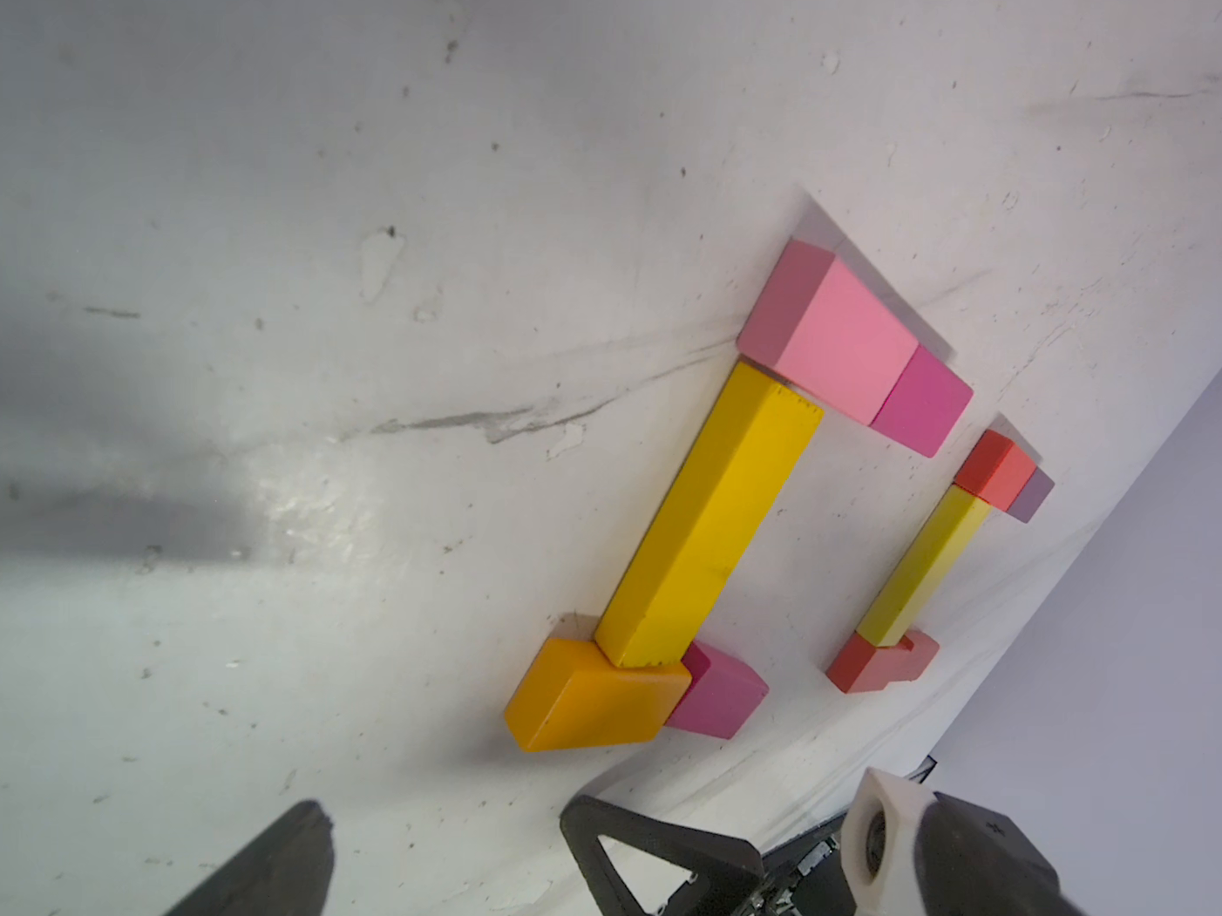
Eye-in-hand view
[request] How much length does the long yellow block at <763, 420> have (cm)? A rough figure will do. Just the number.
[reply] 9
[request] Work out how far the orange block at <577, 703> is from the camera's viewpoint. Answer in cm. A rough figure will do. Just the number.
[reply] 17
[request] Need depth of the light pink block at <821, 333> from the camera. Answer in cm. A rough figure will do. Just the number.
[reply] 15
